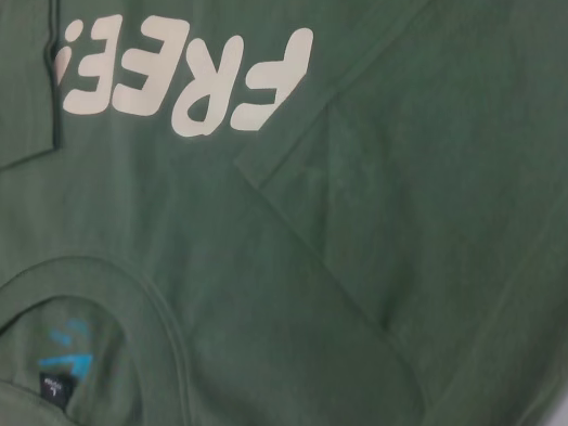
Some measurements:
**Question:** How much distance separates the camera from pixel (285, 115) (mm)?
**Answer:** about 280 millimeters

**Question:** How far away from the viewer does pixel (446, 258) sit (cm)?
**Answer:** about 22.5 centimeters

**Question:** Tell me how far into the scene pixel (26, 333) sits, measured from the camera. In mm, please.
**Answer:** about 324 millimeters

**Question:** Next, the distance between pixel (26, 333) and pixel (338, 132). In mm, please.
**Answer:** about 185 millimeters

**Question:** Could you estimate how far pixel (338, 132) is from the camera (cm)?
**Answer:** about 26.3 centimeters

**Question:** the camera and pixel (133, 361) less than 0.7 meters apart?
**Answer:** yes

